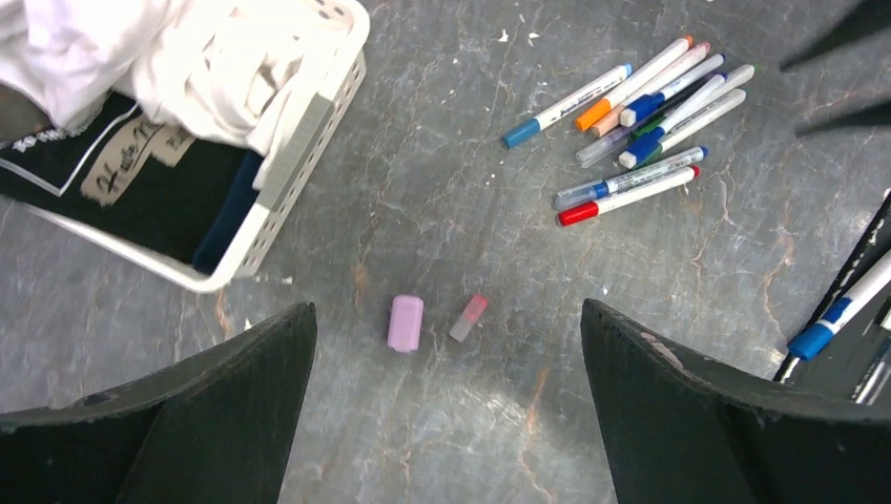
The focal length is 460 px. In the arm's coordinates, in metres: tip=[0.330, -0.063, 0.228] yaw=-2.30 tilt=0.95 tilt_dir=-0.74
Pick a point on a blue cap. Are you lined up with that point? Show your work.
Blue cap: pixel (527, 130)
Spot straight below the gripper: (447, 293)
Error right in the picture ≈ 0.067 m
Error up in the picture ≈ 0.131 m
Picture right, in the arm's axes = (cos(yaw), sin(yaw)) = (cos(-2.30), sin(-2.30)) = (-0.666, -0.746)
Picture up, in the arm's axes = (-sin(yaw), cos(yaw)) = (0.746, -0.666)
Move = error right × picture right + error up × picture up = 0.067 × (-0.666, -0.746) + 0.131 × (0.746, -0.666) = (0.053, -0.137) m
New position = tip + move = (0.330, -0.063) + (0.053, -0.137) = (0.383, -0.200) m
Length of the move = √(0.053² + (-0.137)²) = 0.147 m
Lined up (within 0.02 m)? 0.147 ≥ 0.02, so no
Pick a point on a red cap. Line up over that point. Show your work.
Red cap: pixel (585, 210)
Spot straight below the gripper: (447, 293)
Error right in the picture ≈ 0.113 m
Error up in the picture ≈ 0.066 m
Picture right, in the arm's axes = (cos(yaw), sin(yaw)) = (cos(-2.30), sin(-2.30)) = (-0.666, -0.746)
Picture up, in the arm's axes = (-sin(yaw), cos(yaw)) = (0.746, -0.666)
Move = error right × picture right + error up × picture up = 0.113 × (-0.666, -0.746) + 0.066 × (0.746, -0.666) = (-0.026, -0.128) m
New position = tip + move = (0.330, -0.063) + (-0.026, -0.128) = (0.304, -0.191) m
Length of the move = √((-0.026)² + (-0.128)²) = 0.131 m
Lined up already (within 0.02 m)? 0.131 ≥ 0.02, so no
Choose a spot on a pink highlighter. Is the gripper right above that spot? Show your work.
Pink highlighter: pixel (403, 336)
Spot straight below the gripper: (447, 293)
Error right in the picture ≈ -0.034 m
Error up in the picture ≈ -0.031 m
Picture right, in the arm's axes = (cos(yaw), sin(yaw)) = (cos(-2.30), sin(-2.30)) = (-0.666, -0.746)
Picture up, in the arm's axes = (-sin(yaw), cos(yaw)) = (0.746, -0.666)
Move = error right × picture right + error up × picture up = -0.034 × (-0.666, -0.746) + (-0.031) × (0.746, -0.666) = (0.000, 0.046) m
New position = tip + move = (0.330, -0.063) + (0.000, 0.046) = (0.330, -0.017) m
Length of the move = √(0.000² + 0.046²) = 0.046 m
Lined up (within 0.02 m)? 0.046 ≥ 0.02, so no
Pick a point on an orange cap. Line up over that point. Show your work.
Orange cap: pixel (598, 110)
Spot straight below the gripper: (447, 293)
Error right in the picture ≈ 0.125 m
Error up in the picture ≈ 0.148 m
Picture right, in the arm's axes = (cos(yaw), sin(yaw)) = (cos(-2.30), sin(-2.30)) = (-0.666, -0.746)
Picture up, in the arm's axes = (-sin(yaw), cos(yaw)) = (0.746, -0.666)
Move = error right × picture right + error up × picture up = 0.125 × (-0.666, -0.746) + 0.148 × (0.746, -0.666) = (0.027, -0.192) m
New position = tip + move = (0.330, -0.063) + (0.027, -0.192) = (0.357, -0.255) m
Length of the move = √(0.027² + (-0.192)²) = 0.194 m
Lined up already (within 0.02 m)? 0.194 ≥ 0.02, so no
